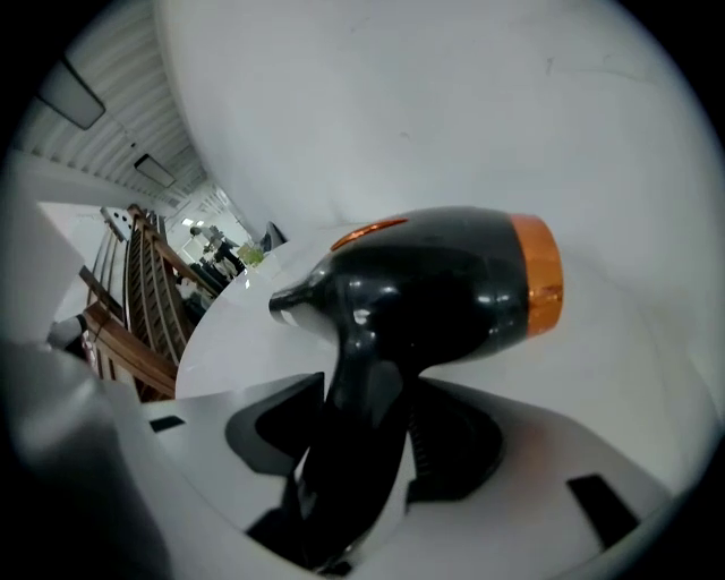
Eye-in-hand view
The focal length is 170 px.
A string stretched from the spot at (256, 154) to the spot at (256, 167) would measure 94 millimeters.
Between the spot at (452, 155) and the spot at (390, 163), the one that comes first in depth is the spot at (452, 155).
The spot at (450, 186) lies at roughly 168 millimeters from the camera.
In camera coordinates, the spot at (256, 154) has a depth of 433 millimeters.
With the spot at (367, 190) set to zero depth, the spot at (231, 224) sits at 4203 millimeters.
